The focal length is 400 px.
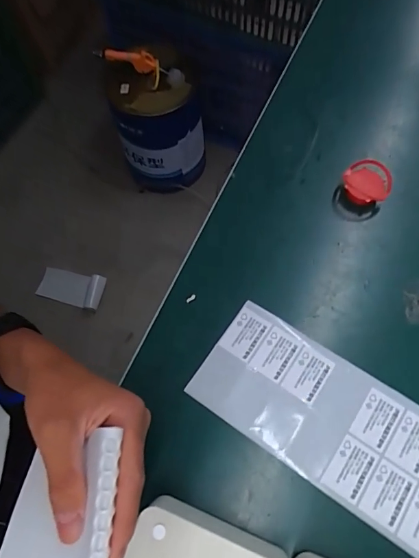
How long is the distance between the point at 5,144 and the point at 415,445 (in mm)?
1305

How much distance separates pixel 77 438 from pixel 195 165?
0.972 metres

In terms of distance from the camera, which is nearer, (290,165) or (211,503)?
(211,503)

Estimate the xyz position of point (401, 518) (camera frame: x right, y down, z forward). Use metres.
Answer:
(0.137, 0.171, 0.279)

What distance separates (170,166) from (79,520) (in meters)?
0.995

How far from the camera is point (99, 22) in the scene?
108.9cm

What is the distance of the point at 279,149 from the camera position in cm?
42.5

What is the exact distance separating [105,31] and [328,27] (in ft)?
2.453

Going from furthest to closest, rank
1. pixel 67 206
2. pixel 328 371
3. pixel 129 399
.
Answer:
pixel 67 206 > pixel 328 371 > pixel 129 399

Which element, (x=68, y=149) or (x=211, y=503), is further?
(x=68, y=149)

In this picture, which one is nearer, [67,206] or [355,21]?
[355,21]

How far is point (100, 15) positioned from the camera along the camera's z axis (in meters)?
1.077

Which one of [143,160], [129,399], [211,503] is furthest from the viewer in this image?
[143,160]

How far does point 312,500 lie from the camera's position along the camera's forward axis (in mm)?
287

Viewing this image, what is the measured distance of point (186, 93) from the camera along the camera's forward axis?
0.960 metres

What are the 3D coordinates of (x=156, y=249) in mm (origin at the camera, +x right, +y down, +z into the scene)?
(-151, -83, 1156)

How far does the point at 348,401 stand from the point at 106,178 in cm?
109.7

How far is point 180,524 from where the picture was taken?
241 mm

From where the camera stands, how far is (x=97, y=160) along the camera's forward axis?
1.227 metres

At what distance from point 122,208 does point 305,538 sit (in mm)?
1072

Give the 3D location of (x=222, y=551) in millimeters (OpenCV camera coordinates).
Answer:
(8, 163, 234)

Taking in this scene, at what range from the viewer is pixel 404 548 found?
0.889 ft

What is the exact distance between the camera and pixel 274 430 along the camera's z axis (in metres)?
0.308
